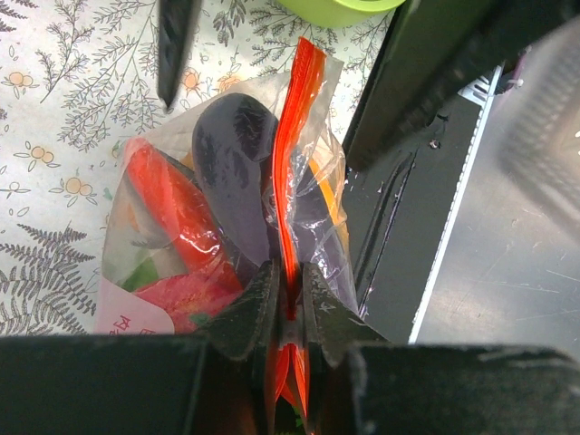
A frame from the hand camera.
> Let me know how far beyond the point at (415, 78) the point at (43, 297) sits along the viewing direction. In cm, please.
About 18.8 cm.
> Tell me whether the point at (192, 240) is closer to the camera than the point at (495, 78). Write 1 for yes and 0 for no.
1
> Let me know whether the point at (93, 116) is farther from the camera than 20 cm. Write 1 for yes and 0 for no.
1
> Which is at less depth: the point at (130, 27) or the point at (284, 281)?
The point at (284, 281).
